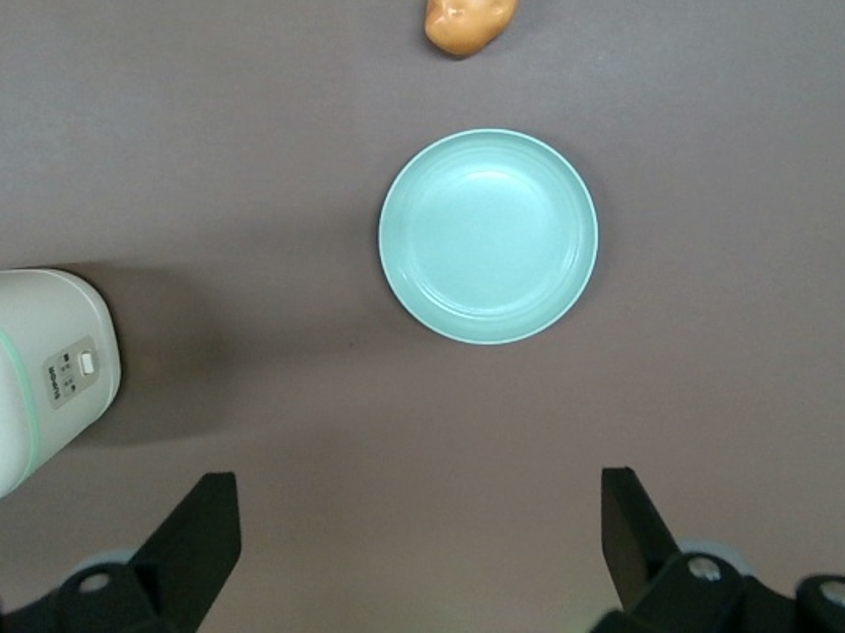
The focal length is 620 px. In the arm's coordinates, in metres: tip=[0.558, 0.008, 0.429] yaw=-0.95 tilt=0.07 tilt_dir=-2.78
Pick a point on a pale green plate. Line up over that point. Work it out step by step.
Pale green plate: at (488, 238)
Spot straight below the gripper: (464, 219)
Offset right in the image: about 0.022 m
Offset up in the image: about -0.018 m
Image right, in the arm's axes = (cos(yaw), sin(yaw)) = (cos(-0.95), sin(-0.95)) = (0.582, -0.813)
Image up, in the arm's axes = (-sin(yaw), cos(yaw)) = (0.813, 0.582)
Move = offset right * image right + offset up * image up = 0.022 * (0.582, -0.813) + (-0.018) * (0.813, 0.582) = (-0.002, -0.028) m
New position = tip + move = (0.558, 0.008) + (-0.002, -0.028) = (0.556, -0.020) m
Distance to move = sqrt((-0.002)^2 + (-0.028)^2) = 0.028 m
Lined up to begin with (within 0.02 m)? 0.028 >= 0.02, so no
